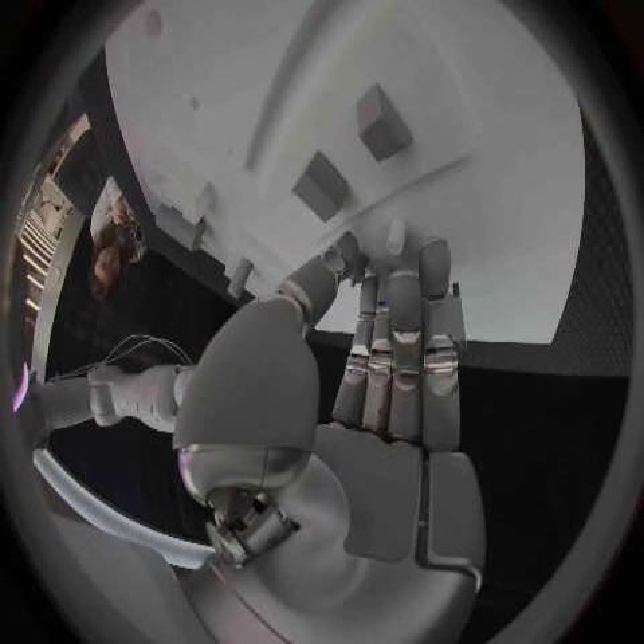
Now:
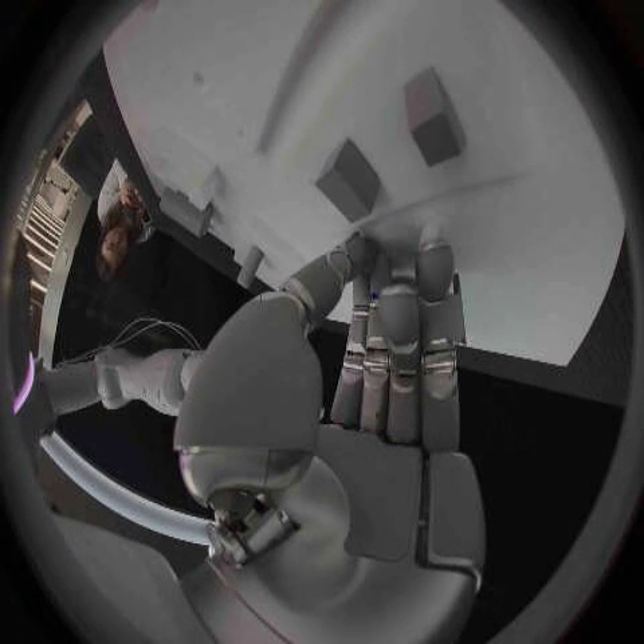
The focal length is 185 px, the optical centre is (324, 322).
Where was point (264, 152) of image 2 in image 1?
[251, 169]
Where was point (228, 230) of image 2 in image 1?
[219, 244]
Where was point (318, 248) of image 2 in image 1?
[303, 255]
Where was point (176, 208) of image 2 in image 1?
[170, 223]
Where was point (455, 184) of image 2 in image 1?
[411, 176]
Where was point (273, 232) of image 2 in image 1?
[260, 243]
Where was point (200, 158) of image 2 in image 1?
[193, 176]
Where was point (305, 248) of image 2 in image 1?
[290, 256]
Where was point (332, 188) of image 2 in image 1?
[306, 192]
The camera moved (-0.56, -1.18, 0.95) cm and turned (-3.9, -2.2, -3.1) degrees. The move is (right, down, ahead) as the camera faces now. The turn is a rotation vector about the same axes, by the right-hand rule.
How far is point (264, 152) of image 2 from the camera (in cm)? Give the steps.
In image 1: (251, 169)
Lens distortion: too large to triangulate
Estimated depth ≈ 8.6 cm
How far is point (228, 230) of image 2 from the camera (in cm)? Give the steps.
In image 1: (219, 244)
Lens distortion: too large to triangulate
Estimated depth ≈ 21.6 cm
